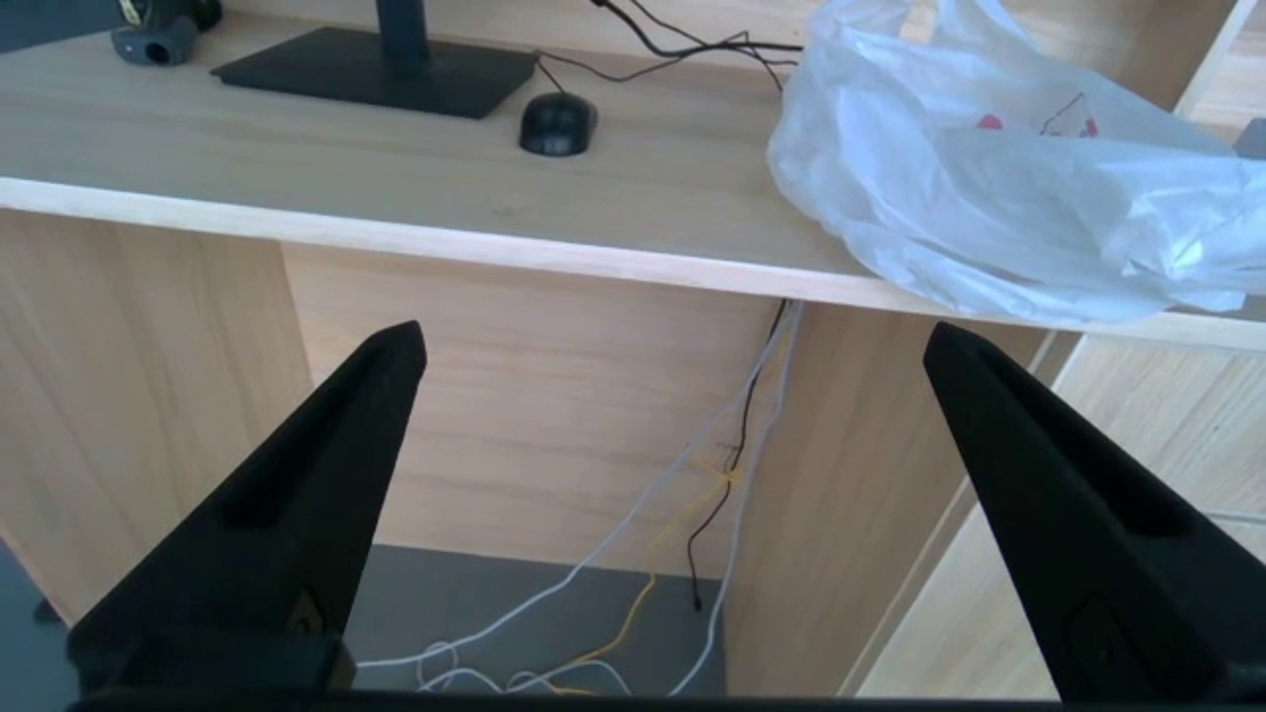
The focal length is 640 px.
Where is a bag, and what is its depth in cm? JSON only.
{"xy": [1009, 159], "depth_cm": 26.2}
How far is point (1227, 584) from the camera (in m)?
0.073
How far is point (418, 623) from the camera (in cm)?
115.7
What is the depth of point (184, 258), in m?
0.736
